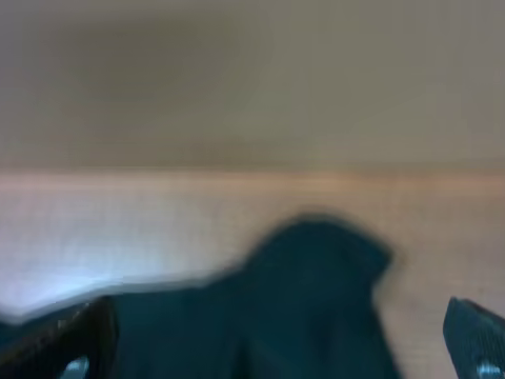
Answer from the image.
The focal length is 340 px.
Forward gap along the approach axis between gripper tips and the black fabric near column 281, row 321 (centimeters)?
11.0 centimeters
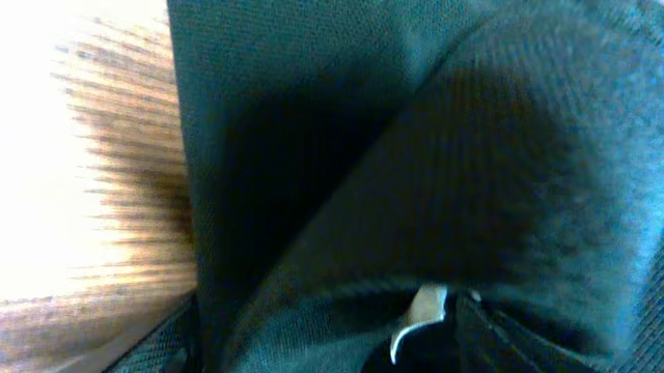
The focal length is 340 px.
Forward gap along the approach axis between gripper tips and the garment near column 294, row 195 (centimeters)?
1.4 centimeters
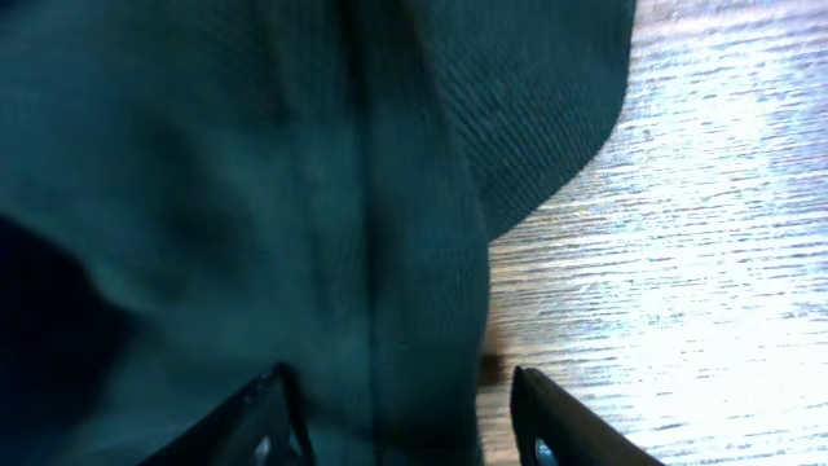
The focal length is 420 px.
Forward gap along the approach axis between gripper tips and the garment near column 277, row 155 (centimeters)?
1.9 centimeters
